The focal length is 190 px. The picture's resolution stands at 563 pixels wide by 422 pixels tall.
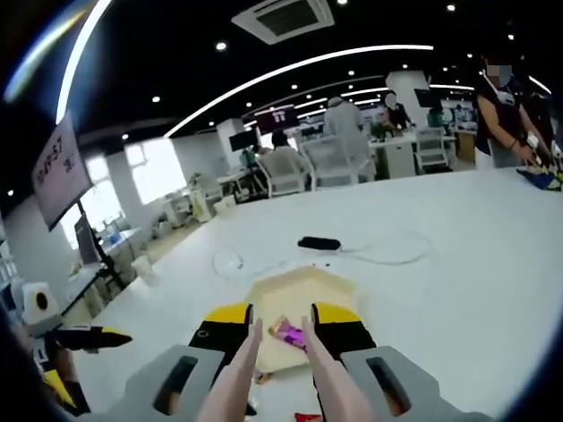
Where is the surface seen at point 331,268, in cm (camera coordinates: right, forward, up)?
(10.4, 37.2, -12.0)

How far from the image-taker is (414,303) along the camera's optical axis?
214 millimetres

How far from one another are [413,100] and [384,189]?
4803 mm

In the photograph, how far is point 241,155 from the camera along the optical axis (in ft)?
13.020

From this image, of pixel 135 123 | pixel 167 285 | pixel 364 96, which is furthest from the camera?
pixel 364 96

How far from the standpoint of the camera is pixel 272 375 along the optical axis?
7.20 inches

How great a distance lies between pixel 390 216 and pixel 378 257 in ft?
0.629

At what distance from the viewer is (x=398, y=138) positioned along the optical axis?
2447 millimetres

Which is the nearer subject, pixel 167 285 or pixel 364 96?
pixel 167 285

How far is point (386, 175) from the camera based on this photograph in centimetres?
236.5

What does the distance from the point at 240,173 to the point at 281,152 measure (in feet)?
7.372

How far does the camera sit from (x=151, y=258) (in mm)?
2729

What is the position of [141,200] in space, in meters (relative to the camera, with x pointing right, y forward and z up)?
(-3.438, 3.754, 0.282)

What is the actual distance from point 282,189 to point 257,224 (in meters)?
1.510

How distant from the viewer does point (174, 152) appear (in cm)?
461.4

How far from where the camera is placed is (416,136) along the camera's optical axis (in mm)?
1942

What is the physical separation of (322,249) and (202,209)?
3.741 m

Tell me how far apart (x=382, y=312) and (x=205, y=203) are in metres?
3.801

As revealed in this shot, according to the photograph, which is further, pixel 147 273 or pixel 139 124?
pixel 139 124

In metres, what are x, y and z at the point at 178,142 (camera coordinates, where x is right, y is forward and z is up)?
(-2.994, 4.698, 2.017)

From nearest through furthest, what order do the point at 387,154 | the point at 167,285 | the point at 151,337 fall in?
the point at 151,337 → the point at 167,285 → the point at 387,154

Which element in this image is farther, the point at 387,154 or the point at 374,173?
the point at 387,154

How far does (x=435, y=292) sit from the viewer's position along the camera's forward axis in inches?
8.25
